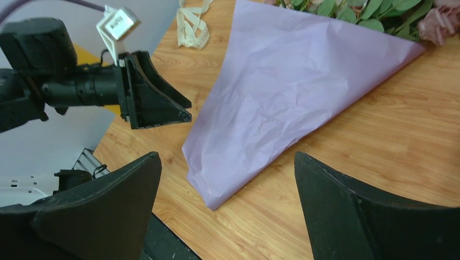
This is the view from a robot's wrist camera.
### Is the paper at pixel 307,60 beyond where the jaws end up after a 30cm advance along their pointing direction? (Y/N)
N.

### Along the tool's pointing axis, how far past the tip is the bouquet at pixel 417,20 (cm)? A rough figure will do. Number only.
24

### Tell me if the bouquet at pixel 417,20 is further right than the fingers. (Y/N)
Y.

### The paper at pixel 307,60 sits on which side of the fingers, left or right?
right

